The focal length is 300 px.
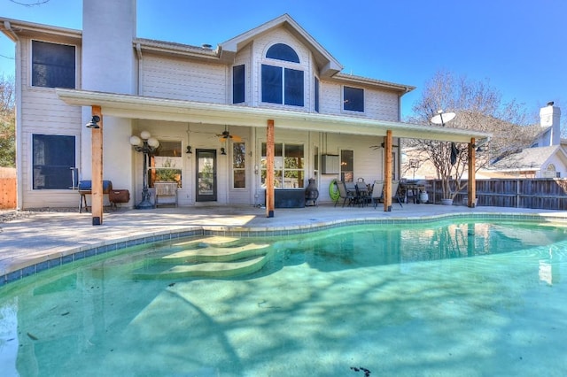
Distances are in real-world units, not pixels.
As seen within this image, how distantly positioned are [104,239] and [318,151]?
25.4ft

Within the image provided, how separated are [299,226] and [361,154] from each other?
6573 mm

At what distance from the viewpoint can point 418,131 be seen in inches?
350

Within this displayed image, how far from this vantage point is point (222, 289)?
345 cm

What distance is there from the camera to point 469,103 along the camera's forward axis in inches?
535

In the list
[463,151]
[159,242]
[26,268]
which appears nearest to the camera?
[26,268]

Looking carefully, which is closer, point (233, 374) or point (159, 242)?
point (233, 374)

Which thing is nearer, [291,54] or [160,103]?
[160,103]

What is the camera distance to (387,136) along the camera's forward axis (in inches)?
337

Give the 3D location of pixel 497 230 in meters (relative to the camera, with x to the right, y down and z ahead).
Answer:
(5.18, 1.02, 7.18)

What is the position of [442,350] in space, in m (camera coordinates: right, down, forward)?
(1.23, 1.25, 2.29)

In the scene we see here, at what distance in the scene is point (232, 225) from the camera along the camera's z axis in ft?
19.8

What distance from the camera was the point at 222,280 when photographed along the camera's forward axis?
3766 millimetres

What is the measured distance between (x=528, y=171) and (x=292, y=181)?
1609cm

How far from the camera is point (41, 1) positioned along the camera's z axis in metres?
5.28

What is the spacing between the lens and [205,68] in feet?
30.5

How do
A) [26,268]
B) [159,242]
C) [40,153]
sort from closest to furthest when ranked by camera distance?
1. [26,268]
2. [159,242]
3. [40,153]

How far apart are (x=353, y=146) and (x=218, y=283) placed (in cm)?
915

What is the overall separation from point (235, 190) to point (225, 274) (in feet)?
20.5

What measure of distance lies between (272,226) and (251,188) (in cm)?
403

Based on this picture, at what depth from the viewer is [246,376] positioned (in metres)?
1.97

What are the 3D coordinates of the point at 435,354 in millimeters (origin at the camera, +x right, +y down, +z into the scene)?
(1141, 1248, 2229)

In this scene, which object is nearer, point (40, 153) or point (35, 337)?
point (35, 337)
